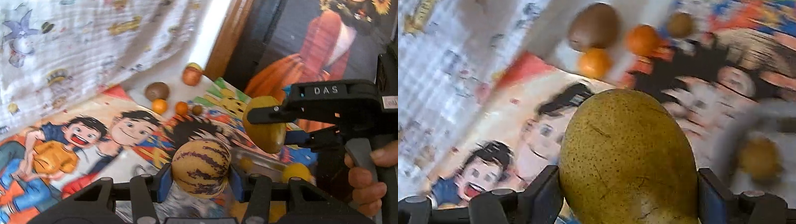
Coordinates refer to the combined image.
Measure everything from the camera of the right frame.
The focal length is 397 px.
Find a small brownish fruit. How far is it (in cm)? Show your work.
Pixel: (759, 159)
Edge pixels: (747, 173), (775, 144)
Size in pixels = √((775 - 747)² + (173 - 144)²) = 40 px
True size ≈ 2.6 cm
Depth = focal length · true size / size in pixels = 397 · 2.6 / 40 = 25.8 cm
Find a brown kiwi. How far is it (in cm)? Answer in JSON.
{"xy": [595, 29], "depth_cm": 41.2}
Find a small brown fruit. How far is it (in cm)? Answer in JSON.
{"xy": [680, 24], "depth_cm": 38.1}
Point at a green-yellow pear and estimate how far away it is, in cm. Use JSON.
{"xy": [630, 183], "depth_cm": 11.4}
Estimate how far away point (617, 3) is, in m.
0.49
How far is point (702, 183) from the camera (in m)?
0.12
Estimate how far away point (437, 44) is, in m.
0.36
